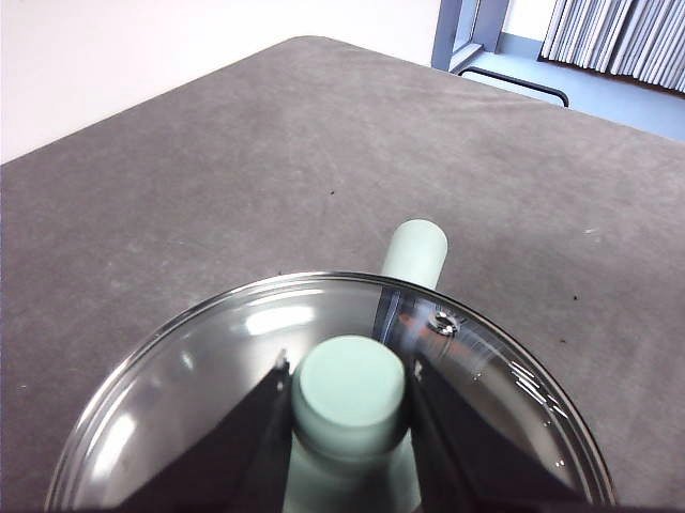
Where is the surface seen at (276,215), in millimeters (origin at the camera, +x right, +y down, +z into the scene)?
(-70, -40, 459)

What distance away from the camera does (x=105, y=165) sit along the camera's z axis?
0.49 metres

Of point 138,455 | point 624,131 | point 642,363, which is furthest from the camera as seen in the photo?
point 624,131

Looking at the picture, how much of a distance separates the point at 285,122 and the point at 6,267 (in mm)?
330

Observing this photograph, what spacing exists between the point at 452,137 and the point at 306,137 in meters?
0.18

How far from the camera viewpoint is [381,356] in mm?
120

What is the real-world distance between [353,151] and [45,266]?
0.32 m

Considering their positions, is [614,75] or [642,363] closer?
[642,363]

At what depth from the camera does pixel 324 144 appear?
56.0 centimetres

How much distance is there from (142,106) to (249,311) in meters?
0.51

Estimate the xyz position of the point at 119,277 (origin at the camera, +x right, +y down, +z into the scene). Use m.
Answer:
(-0.183, 0.016, 0.386)

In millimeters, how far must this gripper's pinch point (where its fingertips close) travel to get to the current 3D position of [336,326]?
59

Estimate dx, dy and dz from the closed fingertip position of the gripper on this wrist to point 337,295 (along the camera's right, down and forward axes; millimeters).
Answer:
(-6, -15, 63)

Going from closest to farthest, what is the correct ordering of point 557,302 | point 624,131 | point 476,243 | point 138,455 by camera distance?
point 138,455 → point 557,302 → point 476,243 → point 624,131

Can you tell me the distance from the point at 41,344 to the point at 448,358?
297 mm

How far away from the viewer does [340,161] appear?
0.54 meters

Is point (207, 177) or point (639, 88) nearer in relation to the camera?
point (207, 177)

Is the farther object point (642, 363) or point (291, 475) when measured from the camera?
point (642, 363)

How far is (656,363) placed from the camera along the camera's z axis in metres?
0.36

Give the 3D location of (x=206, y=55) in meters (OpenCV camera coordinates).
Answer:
(-0.195, -0.273, 0.658)

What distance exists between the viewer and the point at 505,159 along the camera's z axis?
0.57 m

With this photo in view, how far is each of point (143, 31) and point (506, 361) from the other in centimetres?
57.7

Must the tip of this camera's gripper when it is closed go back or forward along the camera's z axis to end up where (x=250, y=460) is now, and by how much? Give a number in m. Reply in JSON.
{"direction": "back", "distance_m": 0.038}

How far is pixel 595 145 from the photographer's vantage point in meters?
0.60

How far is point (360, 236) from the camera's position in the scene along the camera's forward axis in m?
0.45

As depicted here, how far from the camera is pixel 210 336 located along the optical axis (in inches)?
6.72

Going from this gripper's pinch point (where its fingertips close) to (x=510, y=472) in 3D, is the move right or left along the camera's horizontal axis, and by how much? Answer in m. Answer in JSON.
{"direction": "right", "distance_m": 0.023}
